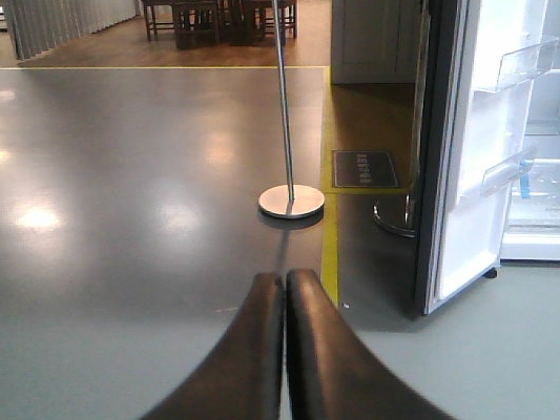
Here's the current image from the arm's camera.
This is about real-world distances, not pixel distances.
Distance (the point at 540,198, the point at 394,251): 48 centimeters.
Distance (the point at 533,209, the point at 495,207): 24 centimeters.
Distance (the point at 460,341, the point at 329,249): 56 centimeters.
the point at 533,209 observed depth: 164 centimeters.
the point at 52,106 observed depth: 354 centimeters.
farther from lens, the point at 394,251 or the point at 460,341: The point at 394,251.
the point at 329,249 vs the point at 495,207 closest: The point at 495,207.
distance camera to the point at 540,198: 162 centimeters.
